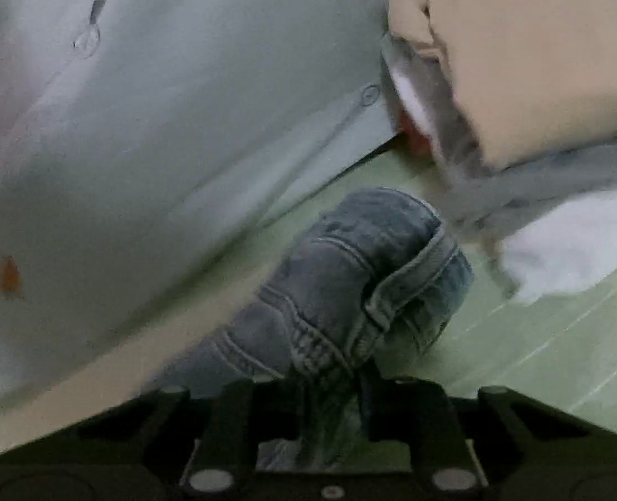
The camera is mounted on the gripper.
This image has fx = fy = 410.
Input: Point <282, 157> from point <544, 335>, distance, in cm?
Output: 32.7 centimetres
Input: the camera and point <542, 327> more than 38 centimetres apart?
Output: no
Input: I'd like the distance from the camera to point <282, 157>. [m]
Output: 0.453 metres
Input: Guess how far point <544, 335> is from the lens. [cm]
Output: 22.7 centimetres
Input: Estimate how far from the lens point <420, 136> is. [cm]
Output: 38.9 centimetres
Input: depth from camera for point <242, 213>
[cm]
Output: 47.0 centimetres
